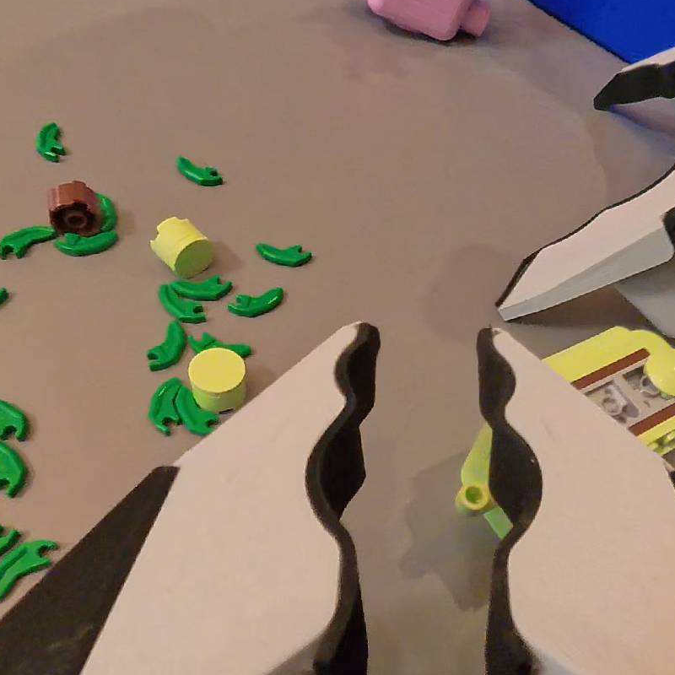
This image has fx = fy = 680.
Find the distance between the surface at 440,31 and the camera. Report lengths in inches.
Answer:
13.7 in.
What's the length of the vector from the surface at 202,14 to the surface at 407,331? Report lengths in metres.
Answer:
0.198 m.
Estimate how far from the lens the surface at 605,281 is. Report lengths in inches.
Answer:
8.7 in.
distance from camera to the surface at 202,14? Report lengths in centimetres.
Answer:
34.5 cm.
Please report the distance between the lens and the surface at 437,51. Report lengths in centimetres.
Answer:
35.1 cm.
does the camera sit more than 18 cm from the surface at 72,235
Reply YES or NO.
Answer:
YES.
